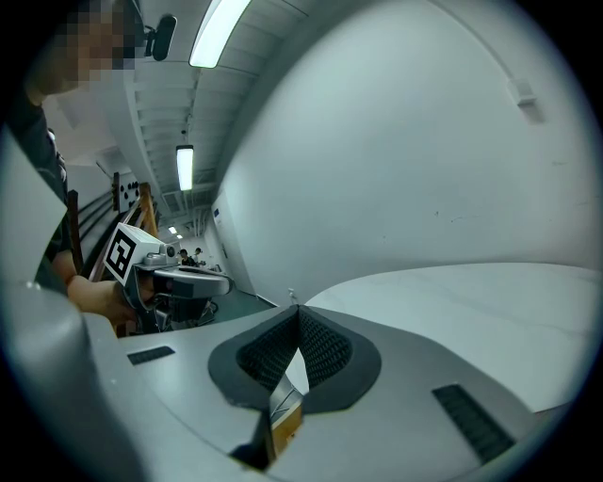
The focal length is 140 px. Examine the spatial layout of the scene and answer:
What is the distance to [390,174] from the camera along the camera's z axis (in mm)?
535

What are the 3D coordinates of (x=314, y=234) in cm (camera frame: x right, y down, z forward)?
(9.0, -2.9, 98.7)

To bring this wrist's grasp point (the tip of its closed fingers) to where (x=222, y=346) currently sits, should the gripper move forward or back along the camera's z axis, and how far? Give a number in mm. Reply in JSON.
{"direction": "back", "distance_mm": 53}

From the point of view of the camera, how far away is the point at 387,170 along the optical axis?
1.768 ft

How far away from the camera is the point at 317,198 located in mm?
872

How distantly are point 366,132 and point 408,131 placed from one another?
0.638 feet

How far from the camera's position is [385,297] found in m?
0.444

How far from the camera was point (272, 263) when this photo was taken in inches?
61.80

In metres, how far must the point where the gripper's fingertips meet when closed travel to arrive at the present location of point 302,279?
1.169

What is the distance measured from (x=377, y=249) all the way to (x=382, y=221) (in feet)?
0.478

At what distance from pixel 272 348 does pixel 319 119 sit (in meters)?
0.985

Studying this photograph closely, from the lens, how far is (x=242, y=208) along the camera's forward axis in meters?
1.781

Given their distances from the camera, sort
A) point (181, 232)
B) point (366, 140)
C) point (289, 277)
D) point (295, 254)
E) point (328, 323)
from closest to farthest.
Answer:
point (328, 323)
point (366, 140)
point (295, 254)
point (289, 277)
point (181, 232)

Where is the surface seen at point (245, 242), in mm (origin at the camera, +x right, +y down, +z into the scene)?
(-829, 50, 2026)

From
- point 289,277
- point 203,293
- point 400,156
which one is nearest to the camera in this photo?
point 203,293

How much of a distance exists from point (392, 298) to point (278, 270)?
4.083 feet

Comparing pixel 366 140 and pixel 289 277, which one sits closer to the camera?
pixel 366 140

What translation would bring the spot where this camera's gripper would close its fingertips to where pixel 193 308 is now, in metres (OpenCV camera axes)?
(-0.157, 0.053, 0.067)

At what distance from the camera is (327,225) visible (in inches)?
34.69

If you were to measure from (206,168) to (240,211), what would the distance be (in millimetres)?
1390

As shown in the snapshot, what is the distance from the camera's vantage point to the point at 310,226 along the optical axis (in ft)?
3.242

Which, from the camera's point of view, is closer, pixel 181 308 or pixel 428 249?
pixel 181 308

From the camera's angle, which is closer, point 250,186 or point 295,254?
point 295,254

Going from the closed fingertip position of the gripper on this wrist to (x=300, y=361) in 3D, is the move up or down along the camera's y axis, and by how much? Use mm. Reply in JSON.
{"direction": "down", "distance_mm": 260}

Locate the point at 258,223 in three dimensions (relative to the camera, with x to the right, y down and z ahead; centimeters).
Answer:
(-47.9, -17.4, 155.2)

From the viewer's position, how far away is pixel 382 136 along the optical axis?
1.628 ft

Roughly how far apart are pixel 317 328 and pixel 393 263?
704 mm
